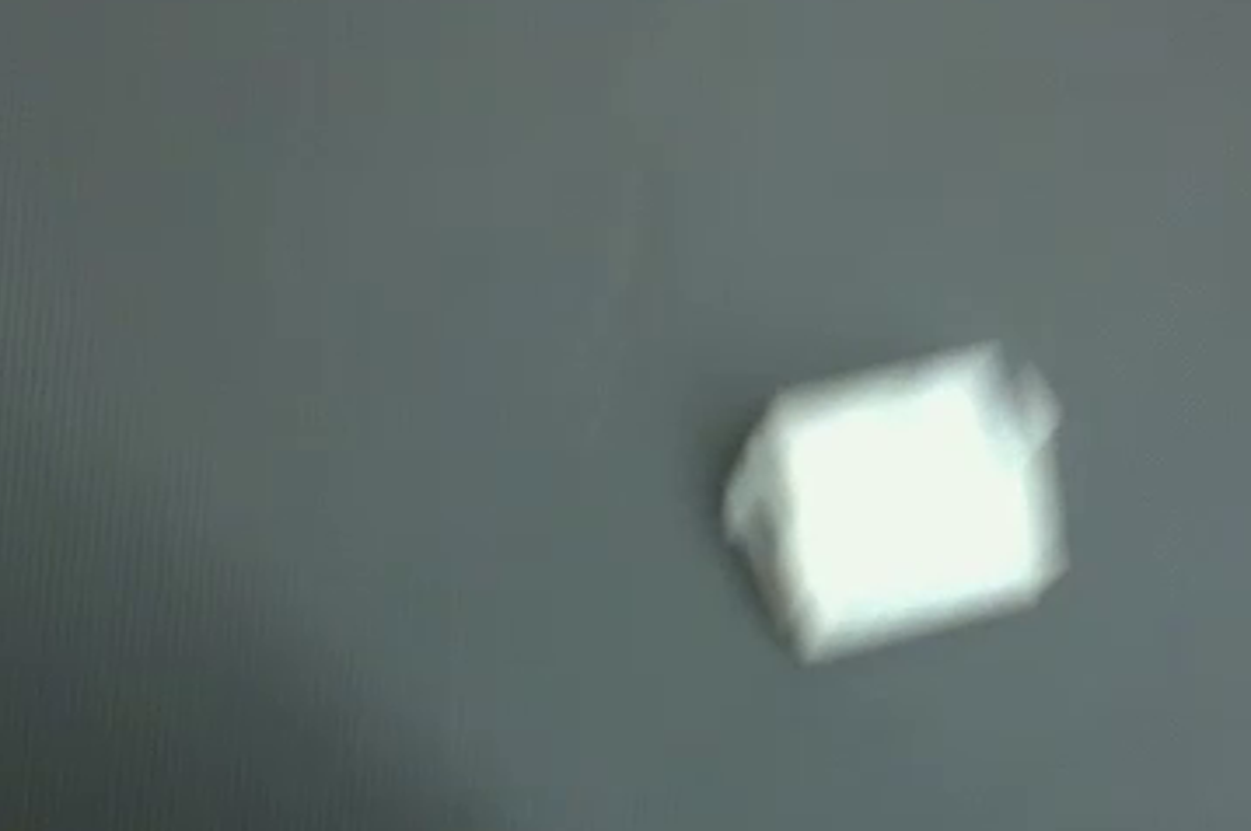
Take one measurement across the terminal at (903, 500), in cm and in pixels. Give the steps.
True span ≈ 3.5 cm
Edges: (730, 544), (1055, 463)
Span in pixels = √((1055 − 730)² + (544 − 463)²) = 335 px
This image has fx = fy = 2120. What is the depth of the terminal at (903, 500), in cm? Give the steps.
Distance from the camera = focal length × true span ÷ span in pixels = 2120 × 3.5 ÷ 335 = 22.1 cm
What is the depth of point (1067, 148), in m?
0.223
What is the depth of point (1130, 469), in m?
0.223
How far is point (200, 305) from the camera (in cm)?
21.5
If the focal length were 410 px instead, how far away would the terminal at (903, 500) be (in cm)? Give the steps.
Distance from the camera = focal length × true span ÷ span in pixels = 410 × 3.5 ÷ 335 = 4.3 cm
